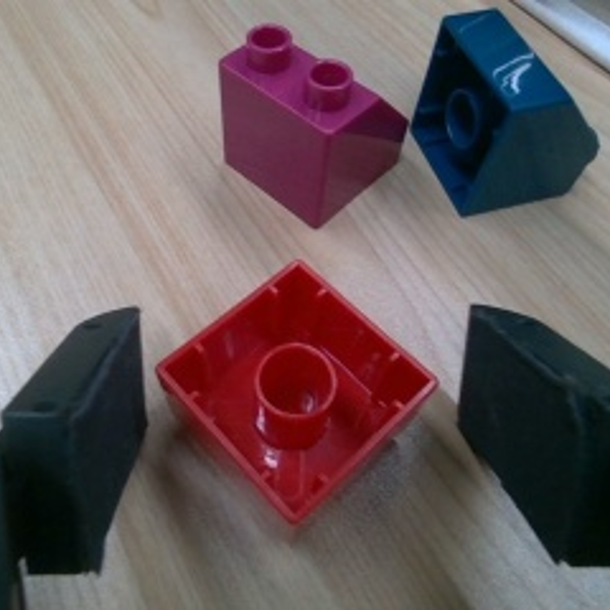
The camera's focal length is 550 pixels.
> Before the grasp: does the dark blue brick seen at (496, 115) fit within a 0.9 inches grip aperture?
No.
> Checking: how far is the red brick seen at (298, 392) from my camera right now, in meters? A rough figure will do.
The red brick seen at (298, 392) sits about 0.10 meters away.
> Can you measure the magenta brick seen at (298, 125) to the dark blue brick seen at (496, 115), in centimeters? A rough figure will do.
They're about 4 centimeters apart.
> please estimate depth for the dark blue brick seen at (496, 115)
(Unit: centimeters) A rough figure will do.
Roughly 12 centimeters from the viewpoint.
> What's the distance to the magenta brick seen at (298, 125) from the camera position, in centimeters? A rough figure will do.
Somewhere near 11 centimeters.
